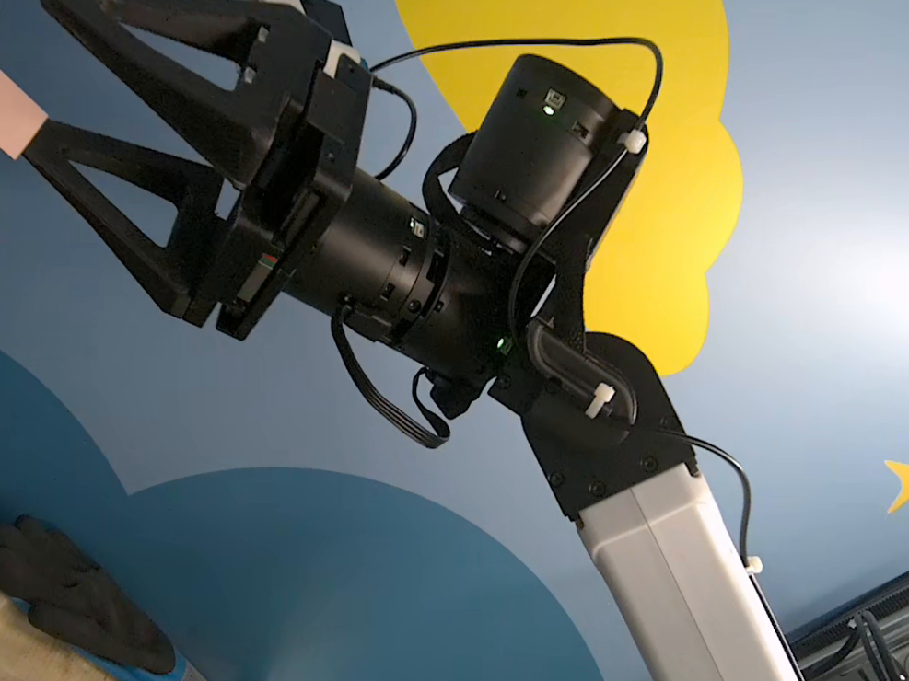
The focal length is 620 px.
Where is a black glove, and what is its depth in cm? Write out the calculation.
Position in the image: (33, 560)
Opposite edges: (50, 634), (107, 572)
Size in the image = √((107 − 50)² + (634 − 572)²) = 84 px
Actual size ≈ 7.2 cm
Depth = focal length × actual size / size in the image = 620 × 7.2 / 84 = 53.1 cm
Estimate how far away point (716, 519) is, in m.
0.26
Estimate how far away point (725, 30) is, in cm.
41.1
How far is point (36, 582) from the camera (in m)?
0.50
